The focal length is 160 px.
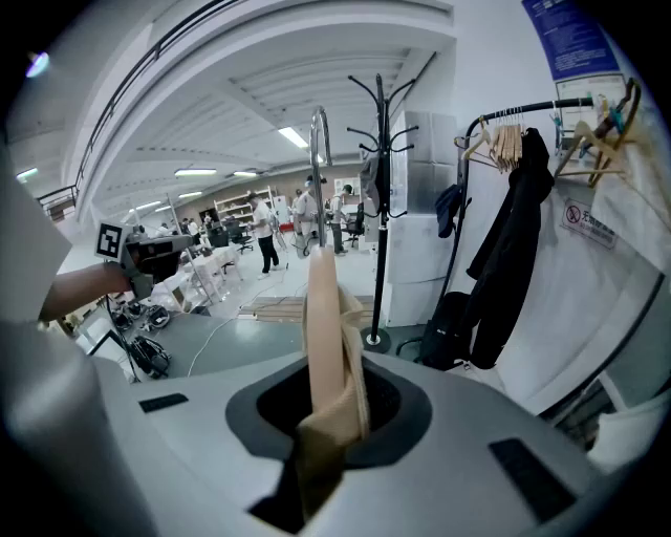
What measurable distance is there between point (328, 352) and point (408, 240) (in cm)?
107.7

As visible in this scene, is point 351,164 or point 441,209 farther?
point 351,164

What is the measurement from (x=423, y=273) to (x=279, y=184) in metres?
5.65

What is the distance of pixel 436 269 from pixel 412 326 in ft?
2.06

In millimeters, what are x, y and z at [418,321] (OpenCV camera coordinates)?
(793, 489, 1365)

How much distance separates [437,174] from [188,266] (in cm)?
342.6

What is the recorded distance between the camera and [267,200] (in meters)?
5.25

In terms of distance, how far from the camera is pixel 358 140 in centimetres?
372.5

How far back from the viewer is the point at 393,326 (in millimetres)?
1416

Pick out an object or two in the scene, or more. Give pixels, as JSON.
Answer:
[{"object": "metal hook", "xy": [315, 149]}]

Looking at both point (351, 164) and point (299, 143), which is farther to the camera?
point (351, 164)

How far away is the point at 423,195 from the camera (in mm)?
902

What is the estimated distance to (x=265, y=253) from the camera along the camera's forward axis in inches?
122.27

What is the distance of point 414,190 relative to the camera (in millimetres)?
896

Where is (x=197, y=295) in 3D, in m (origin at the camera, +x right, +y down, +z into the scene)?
(-2.597, 0.478, 2.423)

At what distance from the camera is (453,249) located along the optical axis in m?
0.78

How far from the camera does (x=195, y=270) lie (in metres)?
2.08

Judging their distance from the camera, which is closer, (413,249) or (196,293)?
(413,249)
